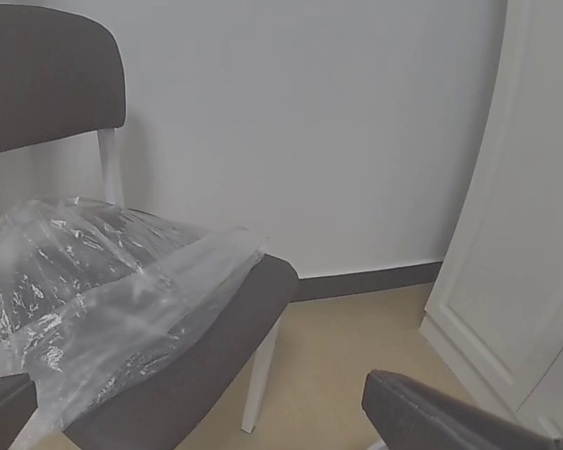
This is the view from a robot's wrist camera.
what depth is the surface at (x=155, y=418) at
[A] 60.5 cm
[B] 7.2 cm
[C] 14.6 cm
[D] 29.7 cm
[D]
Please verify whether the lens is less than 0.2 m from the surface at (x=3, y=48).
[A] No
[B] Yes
[A]
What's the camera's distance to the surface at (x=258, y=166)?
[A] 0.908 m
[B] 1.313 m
[A]
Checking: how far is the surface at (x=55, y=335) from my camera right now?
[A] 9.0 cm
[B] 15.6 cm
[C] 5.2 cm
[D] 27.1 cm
[D]
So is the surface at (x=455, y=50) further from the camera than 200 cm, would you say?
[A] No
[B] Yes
[A]
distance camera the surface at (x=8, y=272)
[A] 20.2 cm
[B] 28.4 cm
[B]
